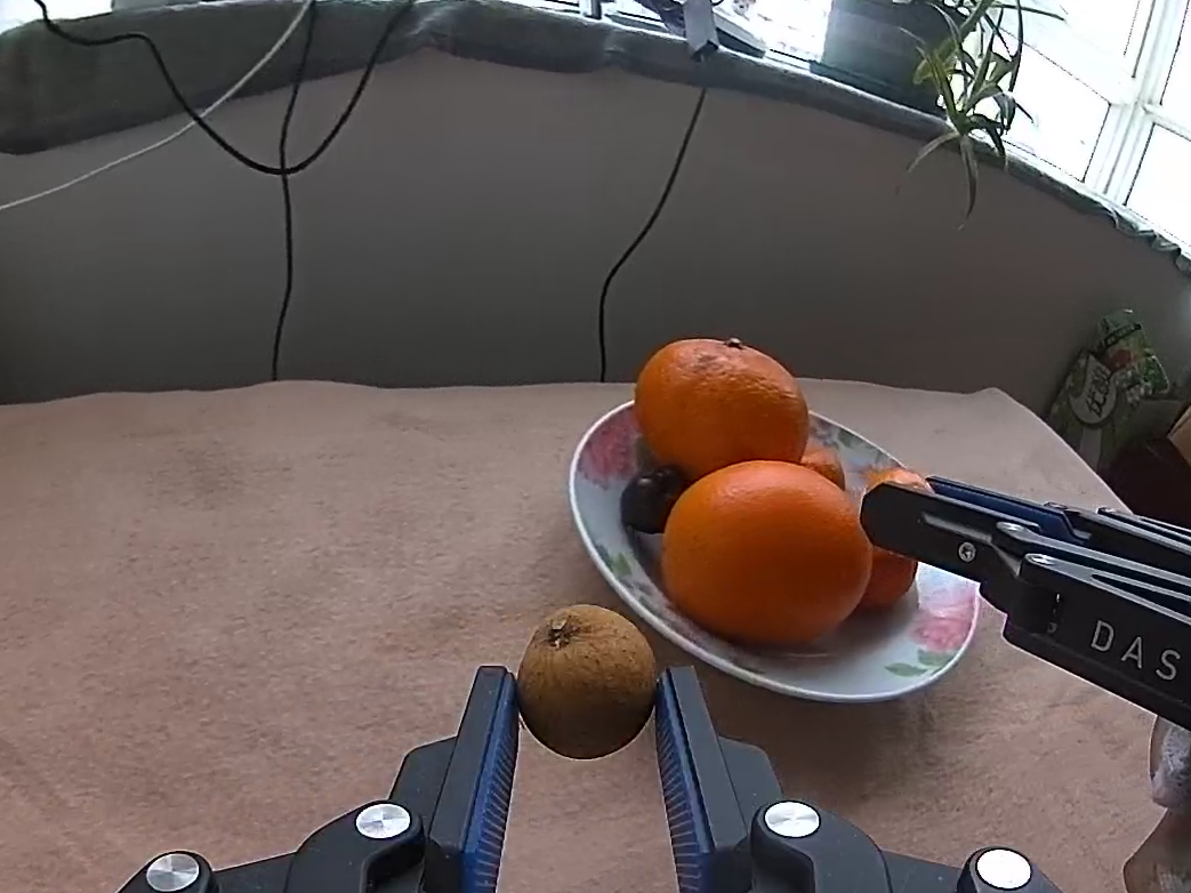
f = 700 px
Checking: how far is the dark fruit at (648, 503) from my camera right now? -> 26.6 centimeters.
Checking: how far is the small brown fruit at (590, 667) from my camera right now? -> 11.2 centimeters.
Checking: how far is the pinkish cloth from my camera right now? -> 18.9 centimeters.
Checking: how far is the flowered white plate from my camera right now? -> 24.7 centimeters.
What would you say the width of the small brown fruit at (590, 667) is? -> 2.3 centimeters.
